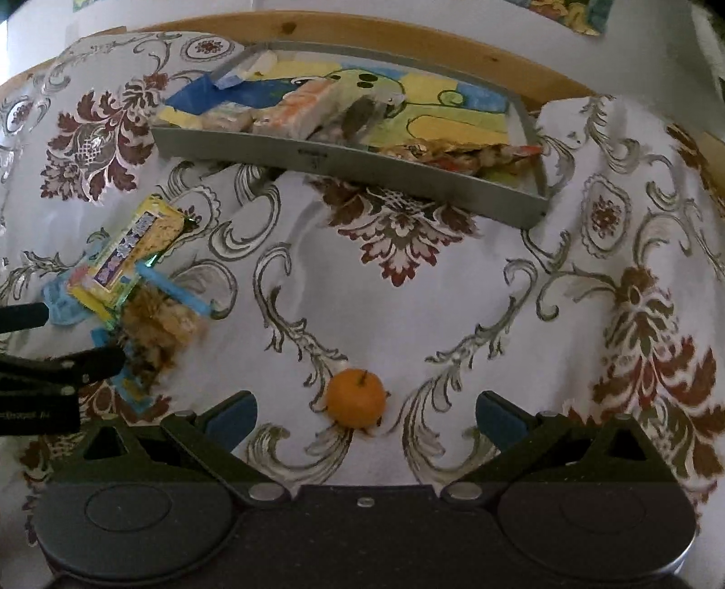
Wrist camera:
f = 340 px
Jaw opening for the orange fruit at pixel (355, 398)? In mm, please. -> 39 millimeters wide.
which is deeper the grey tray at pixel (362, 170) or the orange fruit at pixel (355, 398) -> The grey tray is further away.
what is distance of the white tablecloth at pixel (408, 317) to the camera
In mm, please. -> It's about 229 millimeters away.
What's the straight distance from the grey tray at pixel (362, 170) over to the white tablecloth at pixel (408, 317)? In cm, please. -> Estimated: 11.6 centimeters.
